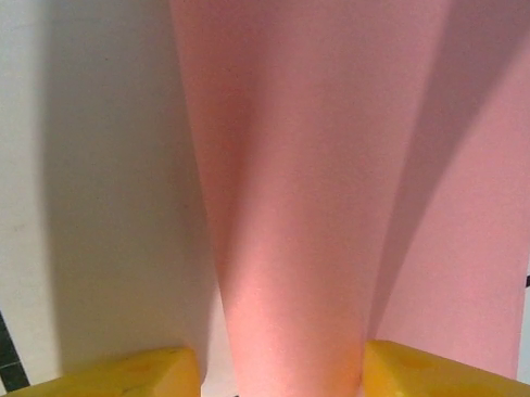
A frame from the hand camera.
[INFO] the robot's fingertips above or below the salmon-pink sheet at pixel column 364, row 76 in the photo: Below
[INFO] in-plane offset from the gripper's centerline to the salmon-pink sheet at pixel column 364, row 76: Right 1.8 centimeters and up 5.7 centimeters
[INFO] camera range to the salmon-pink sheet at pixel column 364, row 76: 8.7 centimeters
